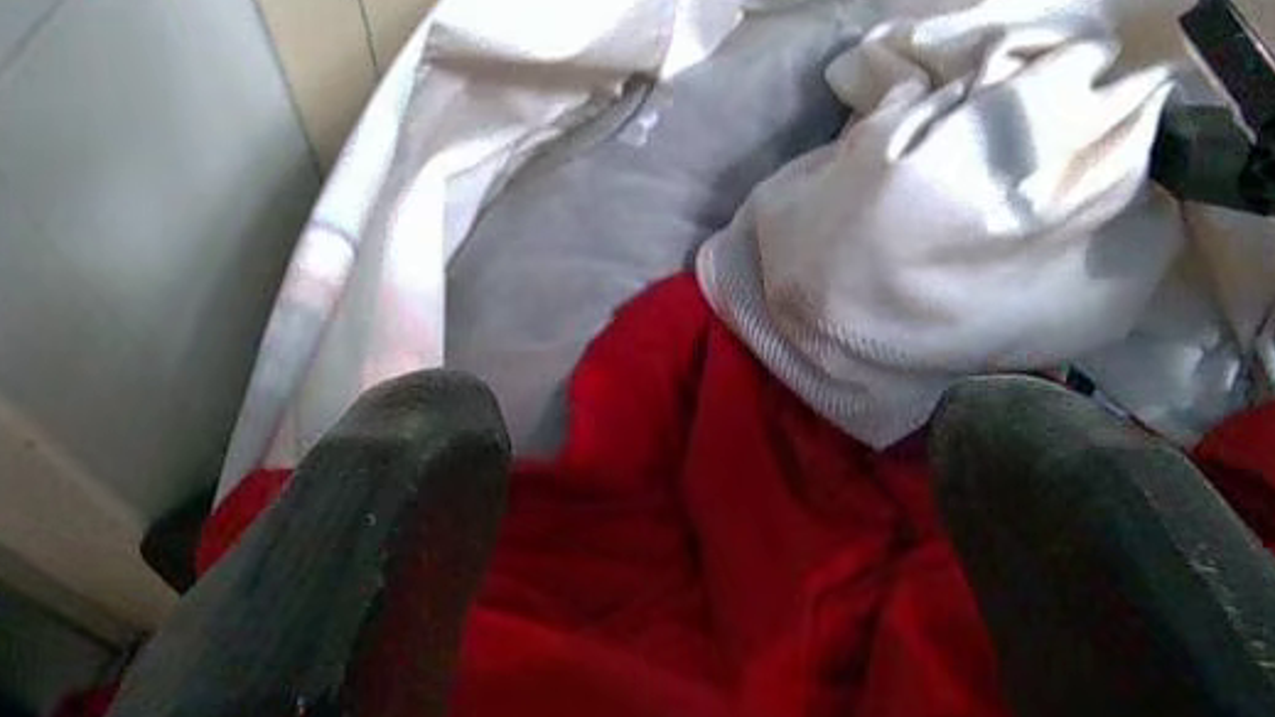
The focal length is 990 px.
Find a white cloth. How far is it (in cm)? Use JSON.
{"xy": [981, 227], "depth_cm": 28.6}
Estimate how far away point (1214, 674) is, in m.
0.058
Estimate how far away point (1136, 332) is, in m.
0.333
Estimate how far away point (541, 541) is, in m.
0.294
